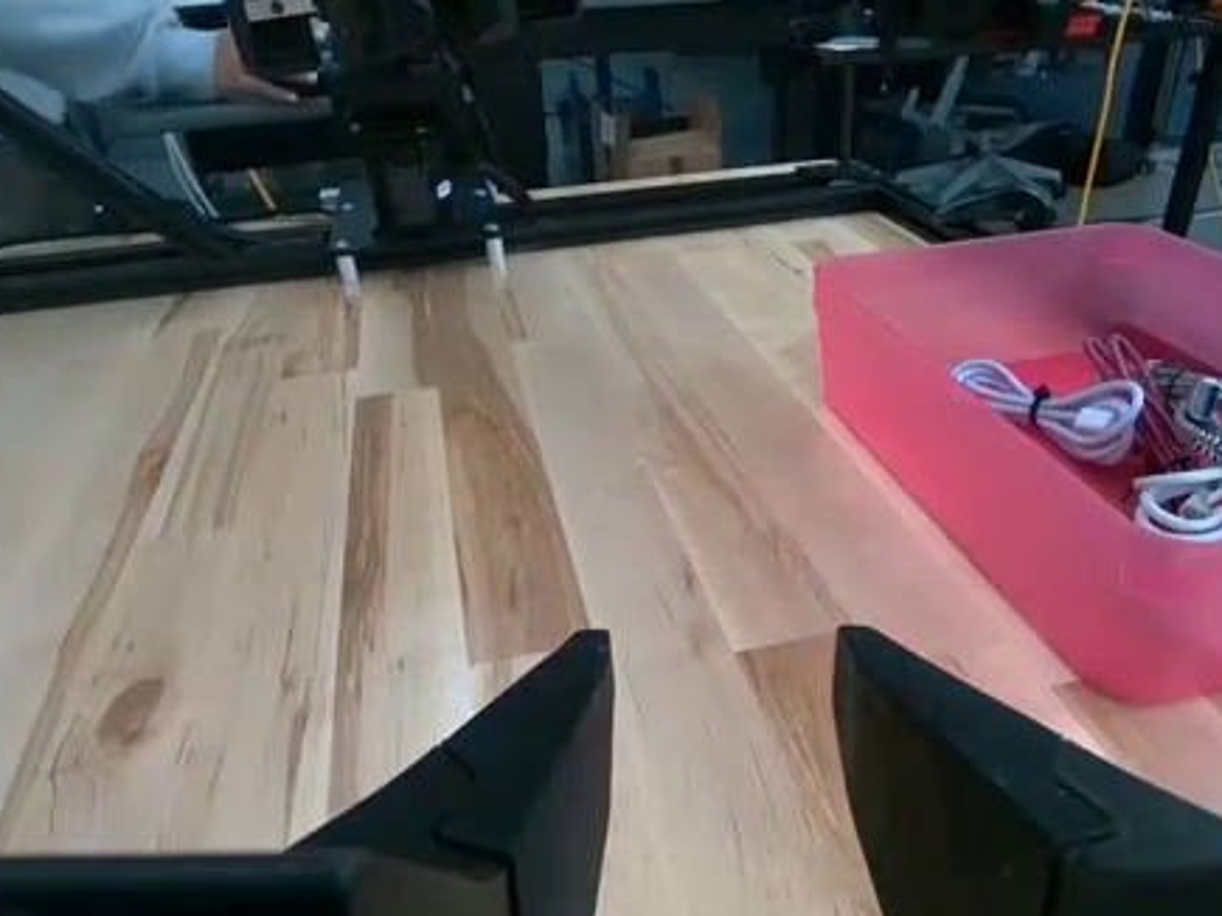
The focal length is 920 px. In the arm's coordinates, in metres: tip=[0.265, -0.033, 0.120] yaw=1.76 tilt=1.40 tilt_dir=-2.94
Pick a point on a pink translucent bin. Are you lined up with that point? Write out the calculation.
Pink translucent bin: at (1178, 619)
Spot straight below the gripper: below the picture
Error right in the picture ≈ 0.135 m
Error up in the picture ≈ 0.123 m
Picture right, in the arm's axes = (cos(yaw), sin(yaw)) = (cos(1.76), sin(1.76)) = (-0.188, 0.982)
Picture up, in the arm's axes = (-sin(yaw), cos(yaw)) = (-0.982, -0.188)
Move = error right × picture right + error up × picture up = 0.135 × (-0.188, 0.982) + 0.123 × (-0.982, -0.188) = (-0.146, 0.109) m
Target = tip + move = (0.265, -0.033) + (-0.146, 0.109) = (0.119, 0.076) m
Length of the move = √((-0.146)² + 0.109²) = 0.182 m
Lined up (within 0.02 m)? 0.182 ≥ 0.02, so no
